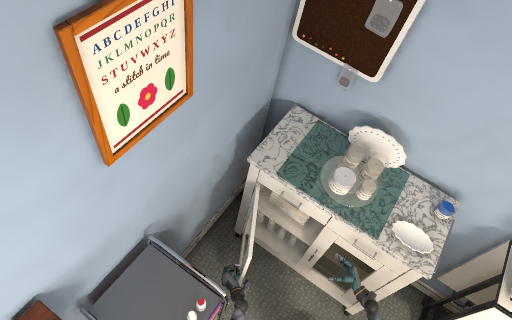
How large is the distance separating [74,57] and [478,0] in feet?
3.785

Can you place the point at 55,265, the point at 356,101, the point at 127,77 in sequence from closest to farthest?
the point at 127,77 → the point at 55,265 → the point at 356,101

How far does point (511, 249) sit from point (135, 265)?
1.577m

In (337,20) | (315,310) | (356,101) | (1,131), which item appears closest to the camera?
(1,131)

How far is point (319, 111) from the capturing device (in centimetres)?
181.6

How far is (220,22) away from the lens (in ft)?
3.504

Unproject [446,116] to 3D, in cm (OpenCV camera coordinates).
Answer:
(75.3, -17.2, 143.9)

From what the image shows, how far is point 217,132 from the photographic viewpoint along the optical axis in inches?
61.07

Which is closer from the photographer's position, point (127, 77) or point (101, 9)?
point (101, 9)

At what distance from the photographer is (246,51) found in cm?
134.1

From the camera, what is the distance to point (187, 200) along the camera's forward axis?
1.712 m

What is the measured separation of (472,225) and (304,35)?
1196mm

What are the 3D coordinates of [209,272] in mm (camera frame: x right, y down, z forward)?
(-283, 684, 2213)

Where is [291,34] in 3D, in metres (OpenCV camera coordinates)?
(0.156, -0.553, 1.604)

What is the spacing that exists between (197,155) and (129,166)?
442 mm

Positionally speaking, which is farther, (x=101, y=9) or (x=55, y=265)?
(x=55, y=265)

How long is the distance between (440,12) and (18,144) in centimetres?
126.3

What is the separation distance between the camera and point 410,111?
151.7 cm

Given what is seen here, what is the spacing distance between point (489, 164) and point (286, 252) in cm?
115.2

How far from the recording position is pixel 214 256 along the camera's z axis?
227.1cm

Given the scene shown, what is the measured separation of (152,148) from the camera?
3.742 feet

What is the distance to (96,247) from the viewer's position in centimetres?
118.9
